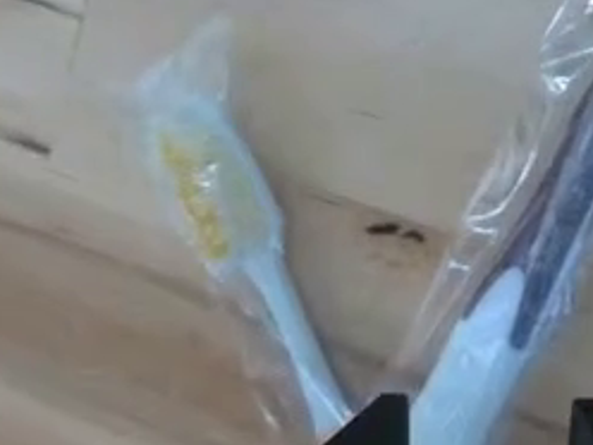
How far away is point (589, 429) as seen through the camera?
0.088 metres

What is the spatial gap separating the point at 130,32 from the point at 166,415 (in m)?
0.074

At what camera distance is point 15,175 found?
167 millimetres

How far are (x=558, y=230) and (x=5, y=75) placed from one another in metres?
0.112

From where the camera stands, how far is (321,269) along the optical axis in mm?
146

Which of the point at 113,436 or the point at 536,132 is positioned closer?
the point at 536,132

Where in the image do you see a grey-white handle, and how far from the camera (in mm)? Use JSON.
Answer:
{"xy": [591, 149], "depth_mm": 128}

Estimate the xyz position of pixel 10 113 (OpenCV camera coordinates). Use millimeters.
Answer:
(-55, -21, 167)

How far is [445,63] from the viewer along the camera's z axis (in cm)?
13.6

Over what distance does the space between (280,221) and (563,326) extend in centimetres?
5.5

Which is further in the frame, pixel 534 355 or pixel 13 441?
pixel 13 441

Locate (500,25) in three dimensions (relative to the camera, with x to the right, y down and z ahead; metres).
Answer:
(0.035, -0.034, 0.133)

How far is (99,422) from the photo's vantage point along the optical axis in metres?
0.164

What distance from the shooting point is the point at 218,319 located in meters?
0.153

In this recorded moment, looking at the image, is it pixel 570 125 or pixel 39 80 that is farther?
pixel 39 80

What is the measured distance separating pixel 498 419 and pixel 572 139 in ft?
0.169

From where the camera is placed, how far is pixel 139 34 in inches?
6.14

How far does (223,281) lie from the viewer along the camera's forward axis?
153 mm
